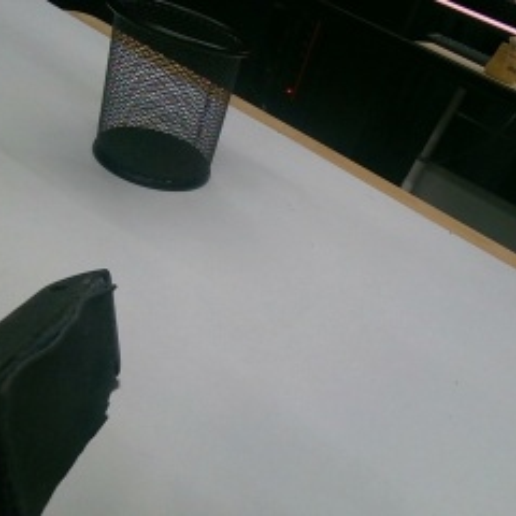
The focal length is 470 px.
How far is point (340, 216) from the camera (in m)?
0.38
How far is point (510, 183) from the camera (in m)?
1.61
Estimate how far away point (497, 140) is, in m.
1.58
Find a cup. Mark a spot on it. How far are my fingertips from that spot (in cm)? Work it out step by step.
Where the fingertips would meet: pixel (322, 284), depth ≈ 11.2 cm
Cup: pixel (158, 97), depth ≈ 27.9 cm
Forward = object depth - fingertip depth = 27.9 - 11.2 = 16.7 cm
Right of the fingertips ≈ -8.5 cm
Down from the fingertips ≈ -10.2 cm
Distance = sqrt(forward^2 + right^2 + down^2) = sqrt(16.7^2 + (-8.5)^2 + (-10.2)^2) = 21.3 cm
